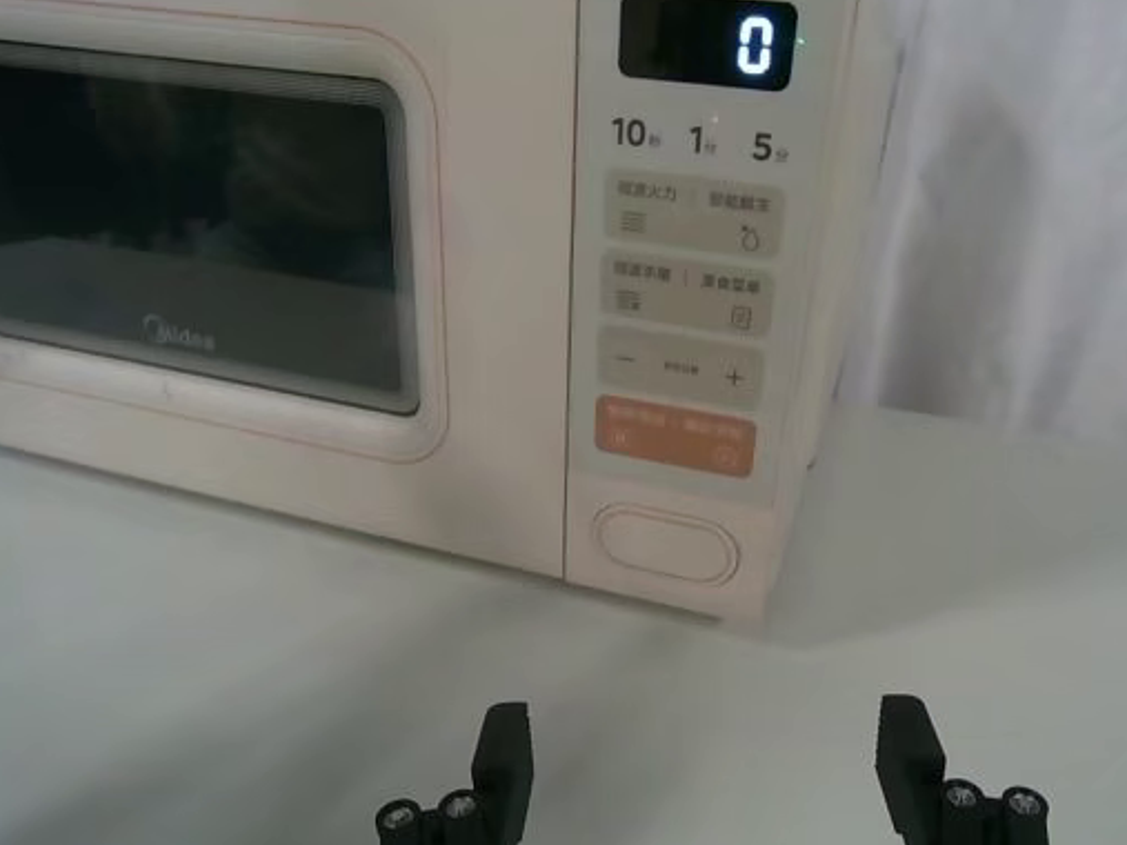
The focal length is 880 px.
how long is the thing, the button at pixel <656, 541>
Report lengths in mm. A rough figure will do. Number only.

55

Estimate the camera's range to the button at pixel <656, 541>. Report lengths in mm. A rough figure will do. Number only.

336

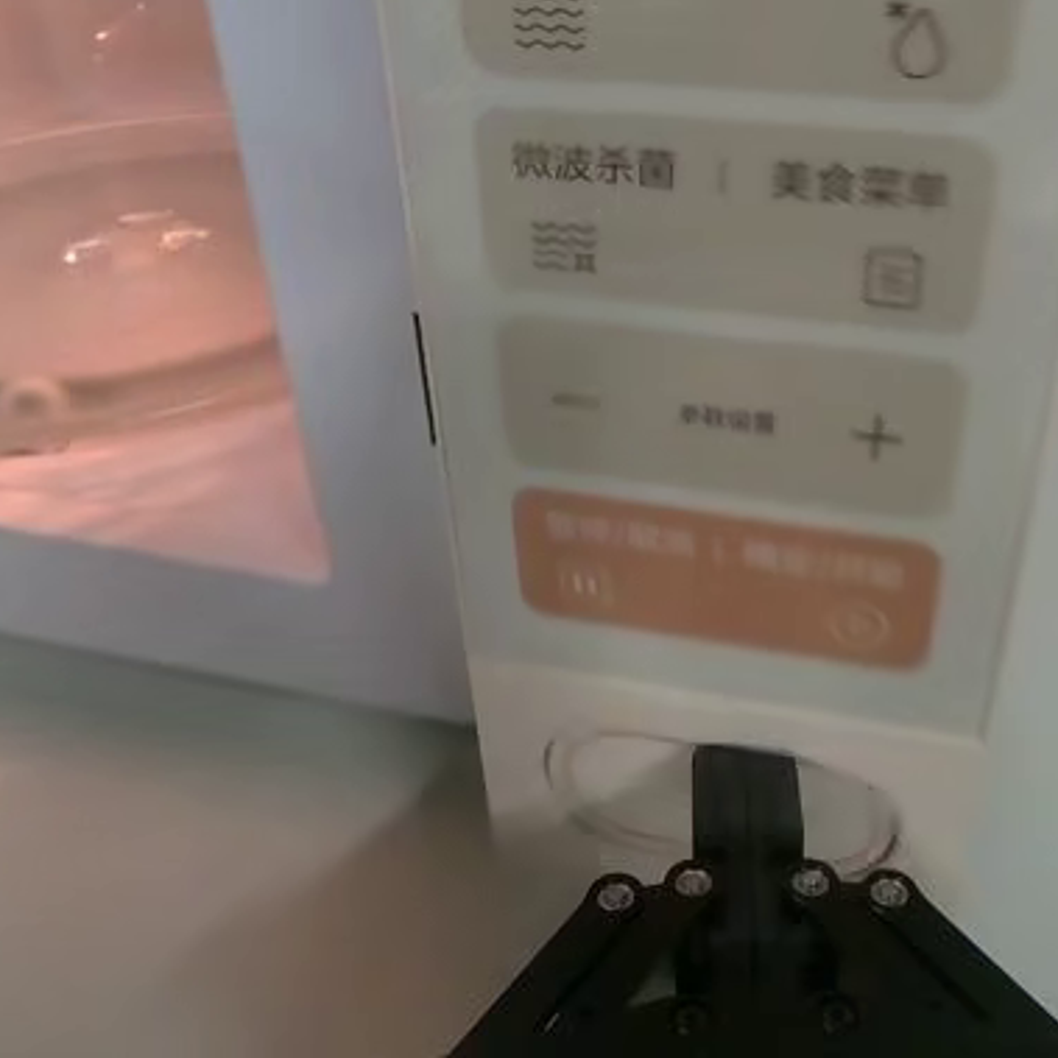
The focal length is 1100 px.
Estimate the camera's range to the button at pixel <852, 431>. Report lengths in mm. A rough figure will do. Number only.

135

